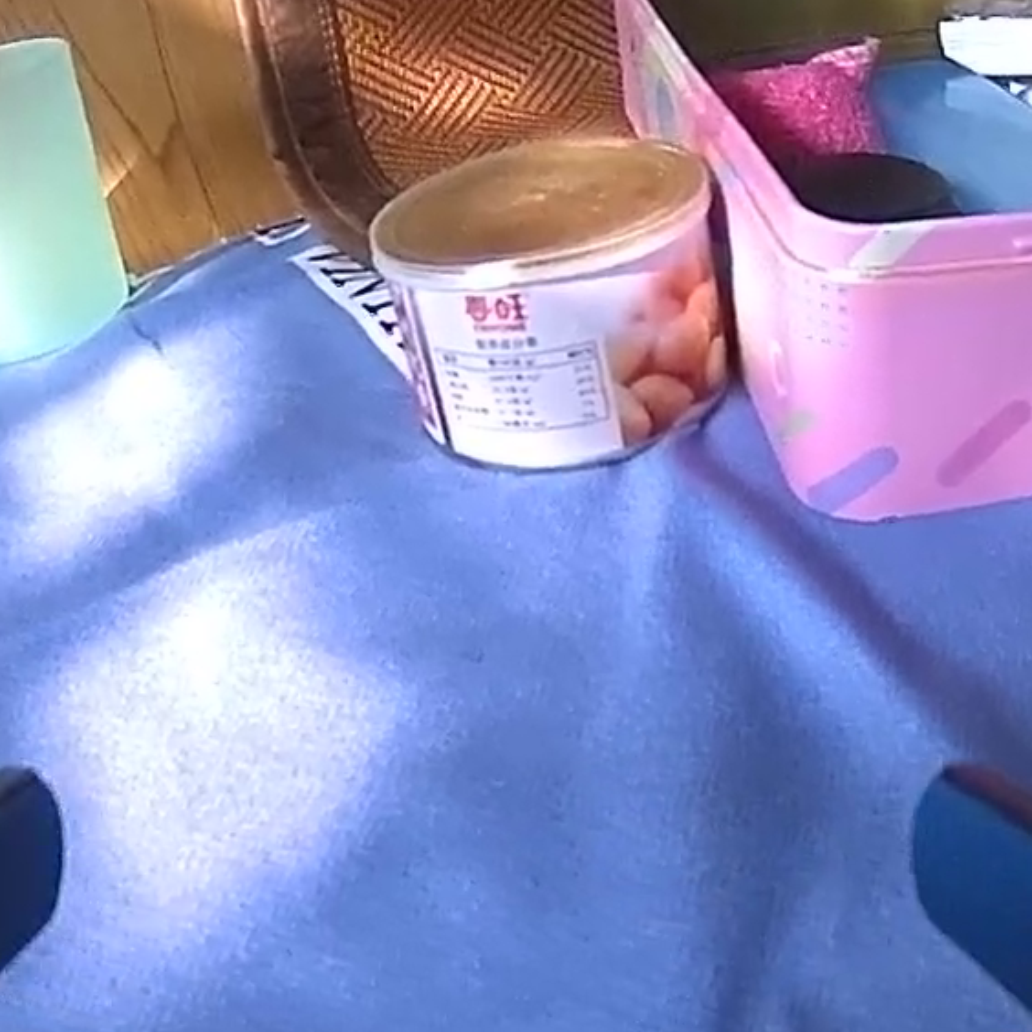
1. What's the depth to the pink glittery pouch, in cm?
37.9
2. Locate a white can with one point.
(562,322)
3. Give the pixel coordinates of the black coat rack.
No black coat rack in this image.
